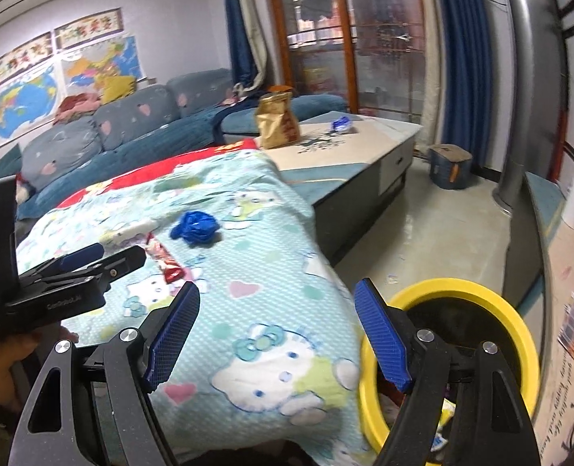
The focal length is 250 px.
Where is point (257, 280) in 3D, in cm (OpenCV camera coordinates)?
(-3.4, 5.5, 28.4)

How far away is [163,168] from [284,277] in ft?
1.892

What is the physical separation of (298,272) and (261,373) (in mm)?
128

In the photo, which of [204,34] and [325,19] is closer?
[325,19]

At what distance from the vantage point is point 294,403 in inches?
6.87

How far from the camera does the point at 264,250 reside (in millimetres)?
325

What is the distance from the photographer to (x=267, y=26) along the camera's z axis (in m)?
2.076

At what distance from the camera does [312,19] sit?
6.311 feet

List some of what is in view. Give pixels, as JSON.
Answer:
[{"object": "yellow bin", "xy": [515, 322]}]

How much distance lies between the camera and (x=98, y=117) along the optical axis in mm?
1819

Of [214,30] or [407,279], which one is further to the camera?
[214,30]

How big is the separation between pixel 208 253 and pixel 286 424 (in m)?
0.240

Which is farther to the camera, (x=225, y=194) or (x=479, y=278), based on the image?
(x=479, y=278)

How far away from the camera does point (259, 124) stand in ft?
3.551

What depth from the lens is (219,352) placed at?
0.209 m

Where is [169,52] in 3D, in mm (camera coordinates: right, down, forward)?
(-1471, -2300, 2287)

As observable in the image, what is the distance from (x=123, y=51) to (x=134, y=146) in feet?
4.908

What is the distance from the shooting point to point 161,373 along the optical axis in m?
0.061
